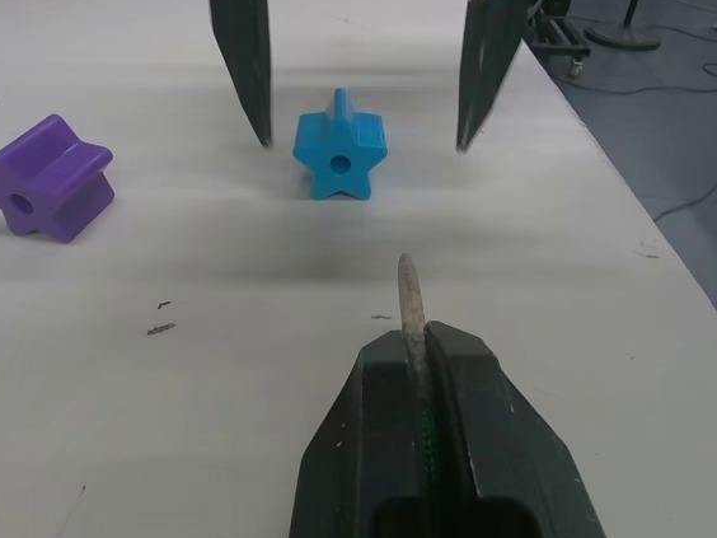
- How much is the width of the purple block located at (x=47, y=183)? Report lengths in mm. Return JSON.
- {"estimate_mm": 37}
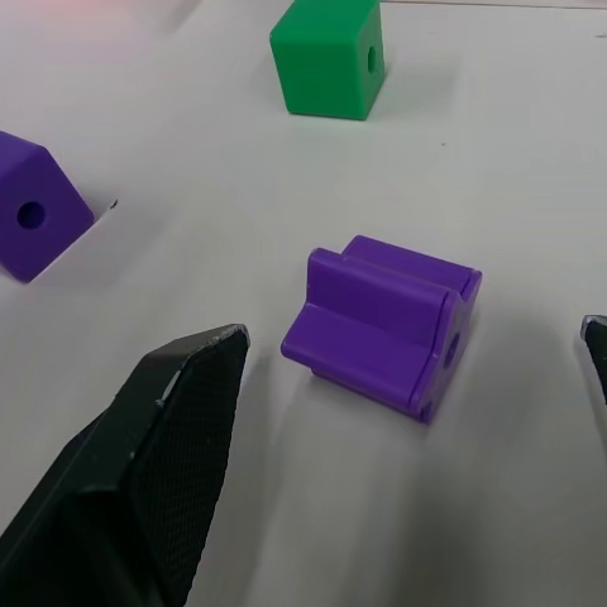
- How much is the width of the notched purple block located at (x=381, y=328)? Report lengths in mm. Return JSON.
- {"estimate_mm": 34}
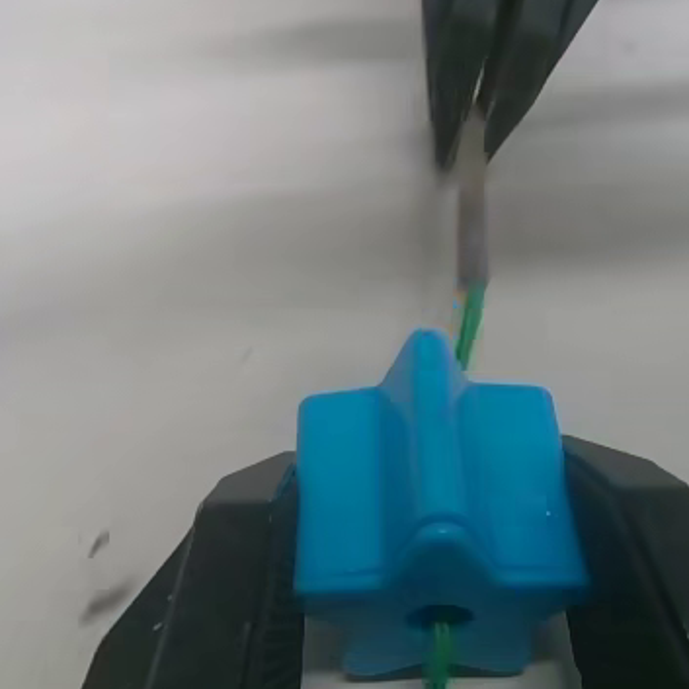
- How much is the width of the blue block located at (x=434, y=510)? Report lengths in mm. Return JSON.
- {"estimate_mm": 29}
